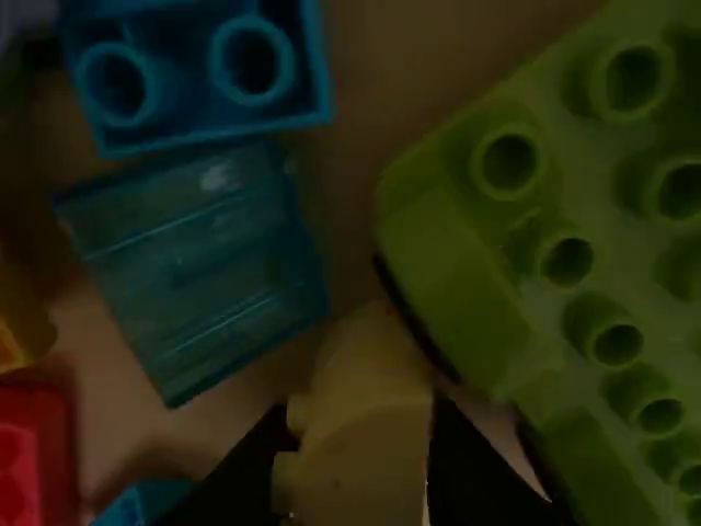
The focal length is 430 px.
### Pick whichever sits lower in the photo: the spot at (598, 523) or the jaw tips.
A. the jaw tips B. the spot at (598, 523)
B

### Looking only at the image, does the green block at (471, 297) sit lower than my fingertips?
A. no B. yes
A

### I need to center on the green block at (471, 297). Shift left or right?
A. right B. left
A

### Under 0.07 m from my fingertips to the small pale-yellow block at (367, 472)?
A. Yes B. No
A

